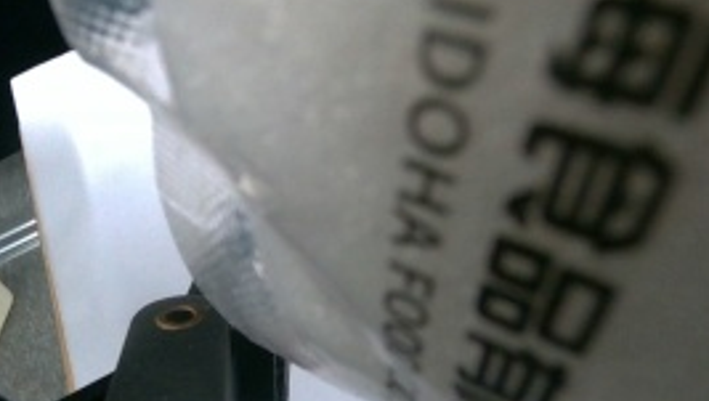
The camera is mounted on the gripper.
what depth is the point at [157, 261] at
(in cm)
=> 24.5 centimeters
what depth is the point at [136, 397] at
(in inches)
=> 2.8 inches
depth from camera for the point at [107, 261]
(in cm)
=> 25.1 centimeters
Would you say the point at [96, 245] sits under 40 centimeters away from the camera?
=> yep
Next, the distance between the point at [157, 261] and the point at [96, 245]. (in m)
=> 0.035 meters
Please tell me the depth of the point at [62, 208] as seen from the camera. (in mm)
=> 276 millimeters
